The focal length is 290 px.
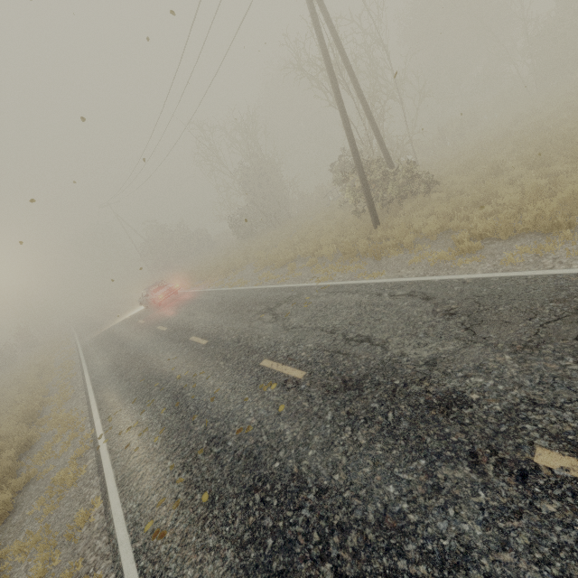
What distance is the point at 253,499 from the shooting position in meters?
3.84

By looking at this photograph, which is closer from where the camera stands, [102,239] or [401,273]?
[401,273]

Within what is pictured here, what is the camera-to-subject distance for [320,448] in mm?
4004

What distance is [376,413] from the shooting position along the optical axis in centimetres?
405

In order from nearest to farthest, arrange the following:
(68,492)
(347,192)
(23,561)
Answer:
(23,561), (68,492), (347,192)

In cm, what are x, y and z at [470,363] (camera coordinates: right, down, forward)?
(254, 104, 405)

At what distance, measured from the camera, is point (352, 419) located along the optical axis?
4.16m

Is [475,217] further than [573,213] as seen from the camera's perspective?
Yes

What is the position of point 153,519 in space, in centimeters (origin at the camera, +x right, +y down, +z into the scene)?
(-206, 352, 441)

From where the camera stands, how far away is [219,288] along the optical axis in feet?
54.1

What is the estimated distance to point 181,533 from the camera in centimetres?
397

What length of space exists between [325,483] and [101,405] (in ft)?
29.5

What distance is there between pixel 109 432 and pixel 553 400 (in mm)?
9136

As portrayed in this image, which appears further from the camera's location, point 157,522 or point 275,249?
point 275,249

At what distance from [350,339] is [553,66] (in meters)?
28.9

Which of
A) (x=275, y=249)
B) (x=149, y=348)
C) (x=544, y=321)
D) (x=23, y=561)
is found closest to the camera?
(x=544, y=321)

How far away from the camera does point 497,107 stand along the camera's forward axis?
24.9 meters

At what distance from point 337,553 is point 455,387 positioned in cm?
237

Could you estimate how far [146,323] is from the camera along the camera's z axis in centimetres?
1669

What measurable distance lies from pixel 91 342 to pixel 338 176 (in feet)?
66.7

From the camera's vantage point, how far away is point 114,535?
15.1 ft

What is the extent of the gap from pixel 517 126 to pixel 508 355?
61.3ft
